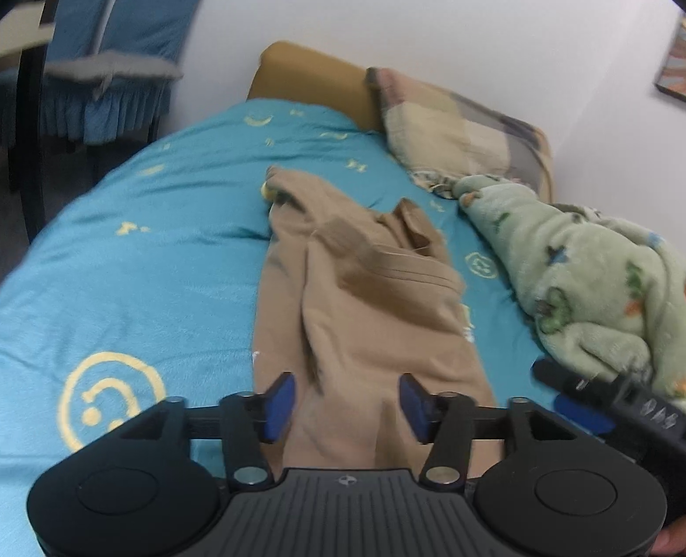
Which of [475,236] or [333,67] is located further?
[333,67]

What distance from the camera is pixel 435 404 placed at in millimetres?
99

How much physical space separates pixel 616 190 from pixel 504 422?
3.705ft

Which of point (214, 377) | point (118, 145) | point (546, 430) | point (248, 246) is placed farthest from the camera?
point (118, 145)

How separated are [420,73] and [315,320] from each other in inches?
40.92

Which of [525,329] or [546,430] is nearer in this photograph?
[546,430]

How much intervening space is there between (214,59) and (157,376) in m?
1.123

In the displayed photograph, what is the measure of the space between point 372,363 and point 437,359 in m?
0.062

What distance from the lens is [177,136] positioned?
45.5 cm

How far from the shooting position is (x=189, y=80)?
916 millimetres

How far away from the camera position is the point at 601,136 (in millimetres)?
833

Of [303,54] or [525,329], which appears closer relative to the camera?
[525,329]

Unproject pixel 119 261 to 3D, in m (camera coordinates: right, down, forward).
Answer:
(-0.194, -0.018, 0.237)

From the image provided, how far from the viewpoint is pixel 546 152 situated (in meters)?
0.921

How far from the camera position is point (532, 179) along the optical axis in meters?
0.899

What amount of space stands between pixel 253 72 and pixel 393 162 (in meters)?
0.608

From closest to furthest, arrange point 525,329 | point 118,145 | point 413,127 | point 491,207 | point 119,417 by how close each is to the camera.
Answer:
1. point 119,417
2. point 525,329
3. point 491,207
4. point 413,127
5. point 118,145

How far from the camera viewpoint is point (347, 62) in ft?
2.821

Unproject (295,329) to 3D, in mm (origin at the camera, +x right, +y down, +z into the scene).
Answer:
(-35, 37, 238)

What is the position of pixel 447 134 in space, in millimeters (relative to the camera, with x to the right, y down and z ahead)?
(272, -384, 778)

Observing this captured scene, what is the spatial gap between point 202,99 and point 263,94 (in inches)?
11.88

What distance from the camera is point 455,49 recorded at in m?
0.856

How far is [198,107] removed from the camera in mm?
979
